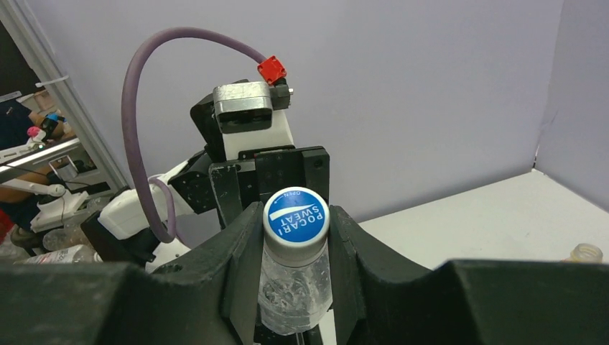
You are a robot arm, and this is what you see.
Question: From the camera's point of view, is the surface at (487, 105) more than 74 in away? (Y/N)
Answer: N

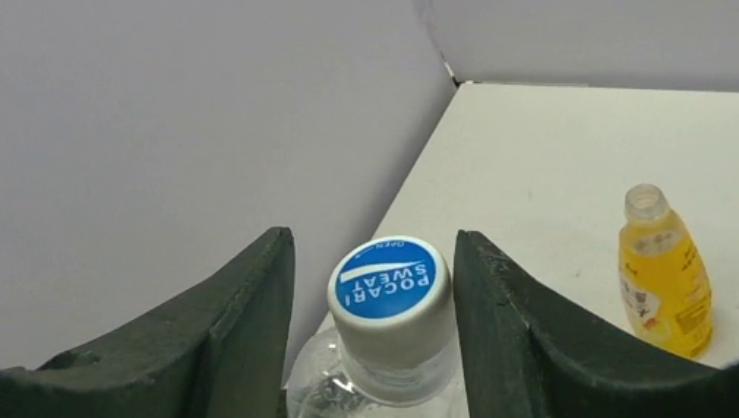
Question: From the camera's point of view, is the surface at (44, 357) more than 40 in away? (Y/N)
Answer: N

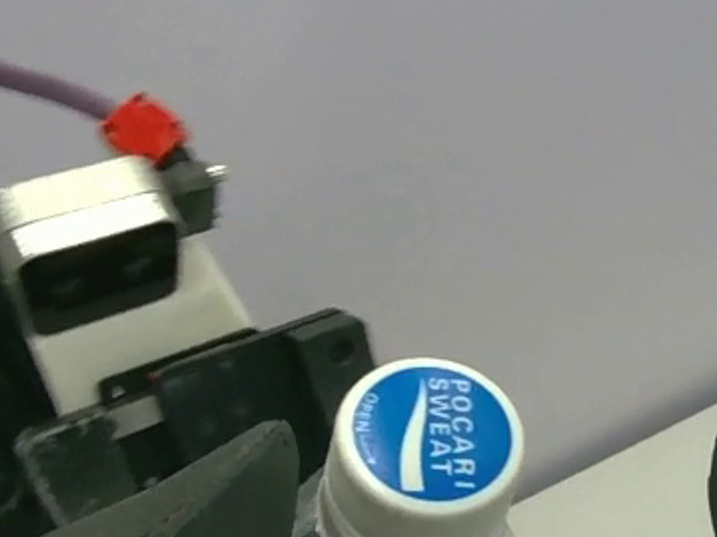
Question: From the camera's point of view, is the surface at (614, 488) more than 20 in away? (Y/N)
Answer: Y

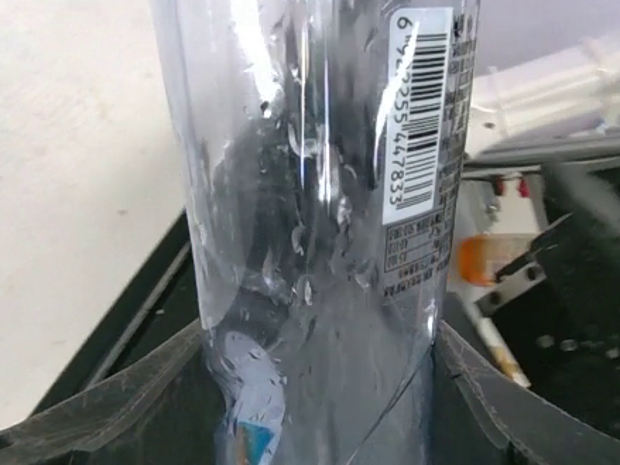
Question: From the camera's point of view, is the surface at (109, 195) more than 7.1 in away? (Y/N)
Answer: Y

